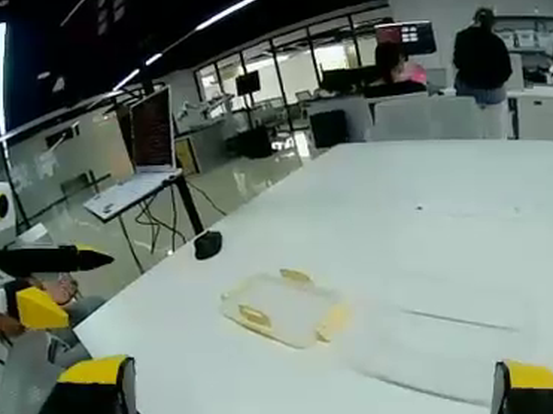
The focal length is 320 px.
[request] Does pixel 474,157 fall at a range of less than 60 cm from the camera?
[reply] no
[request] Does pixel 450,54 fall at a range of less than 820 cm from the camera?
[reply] yes
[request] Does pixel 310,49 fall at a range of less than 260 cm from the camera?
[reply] no
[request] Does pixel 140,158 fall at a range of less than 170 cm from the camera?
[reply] yes
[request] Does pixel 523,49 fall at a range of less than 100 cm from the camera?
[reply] no
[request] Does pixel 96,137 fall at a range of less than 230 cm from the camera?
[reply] no
